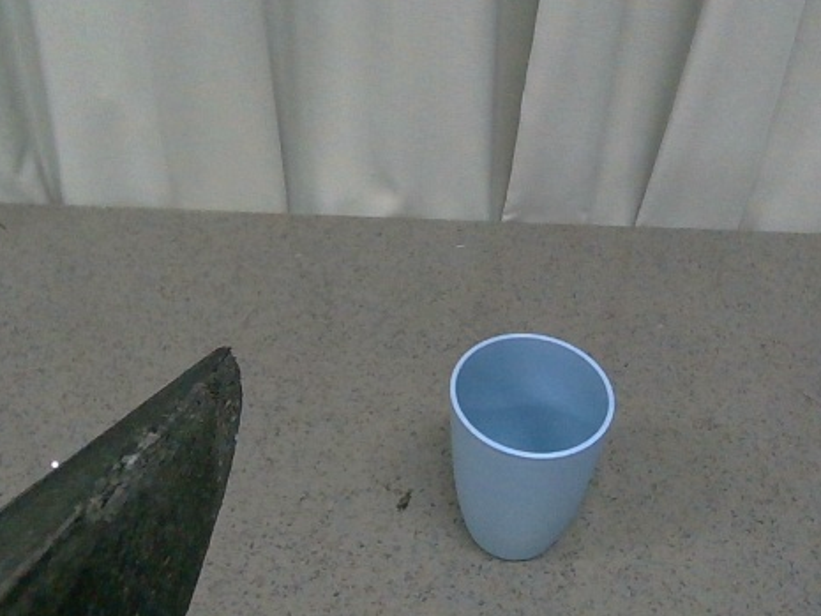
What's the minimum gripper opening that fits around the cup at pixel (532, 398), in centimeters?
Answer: ~6.9 centimeters
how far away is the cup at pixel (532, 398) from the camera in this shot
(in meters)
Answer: ~0.386 meters
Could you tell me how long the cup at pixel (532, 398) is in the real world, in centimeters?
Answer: ~11.4 centimeters
